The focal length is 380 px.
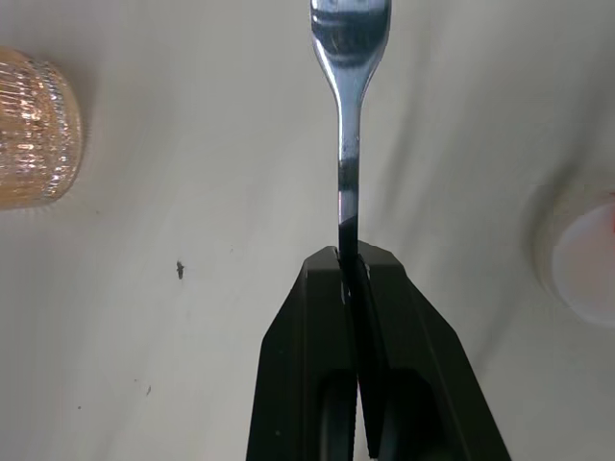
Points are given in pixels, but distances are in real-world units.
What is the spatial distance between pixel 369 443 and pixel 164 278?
115mm

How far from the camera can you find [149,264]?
0.158 m

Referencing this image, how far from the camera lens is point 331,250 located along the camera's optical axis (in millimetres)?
93

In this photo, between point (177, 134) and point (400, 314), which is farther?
point (177, 134)

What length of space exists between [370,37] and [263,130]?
0.062m

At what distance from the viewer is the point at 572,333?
0.380 feet

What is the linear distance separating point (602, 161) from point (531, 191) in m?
0.020

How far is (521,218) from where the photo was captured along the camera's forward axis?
4.57 inches

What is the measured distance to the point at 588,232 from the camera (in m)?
0.104

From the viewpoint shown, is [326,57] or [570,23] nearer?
[326,57]

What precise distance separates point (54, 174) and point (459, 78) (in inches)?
6.40

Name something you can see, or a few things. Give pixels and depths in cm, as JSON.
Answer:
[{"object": "white cap", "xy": [582, 262], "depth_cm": 10.6}]

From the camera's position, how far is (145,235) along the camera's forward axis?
15.7 centimetres

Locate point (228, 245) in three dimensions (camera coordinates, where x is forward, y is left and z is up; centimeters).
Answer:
(14.6, 3.1, -0.8)

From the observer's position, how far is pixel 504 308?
12.1cm

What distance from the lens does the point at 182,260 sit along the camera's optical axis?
6.03 inches

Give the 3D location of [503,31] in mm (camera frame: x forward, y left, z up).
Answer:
(110, -58, 57)

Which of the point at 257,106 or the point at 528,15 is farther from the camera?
the point at 257,106
